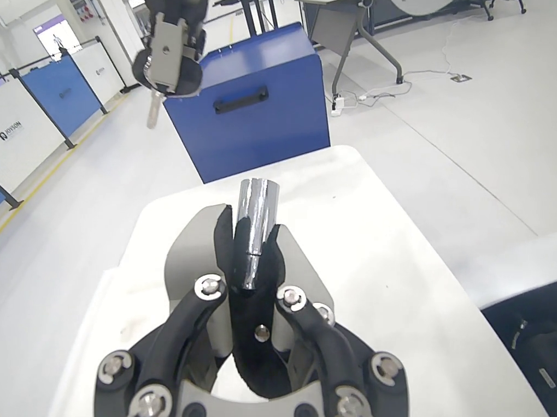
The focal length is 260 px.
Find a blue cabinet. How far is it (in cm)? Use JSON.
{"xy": [257, 96], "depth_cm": 62.4}
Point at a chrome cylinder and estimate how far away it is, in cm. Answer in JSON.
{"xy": [257, 222], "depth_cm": 12.3}
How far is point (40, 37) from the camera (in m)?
4.42
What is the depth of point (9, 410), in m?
1.09
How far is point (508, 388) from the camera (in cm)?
24.7
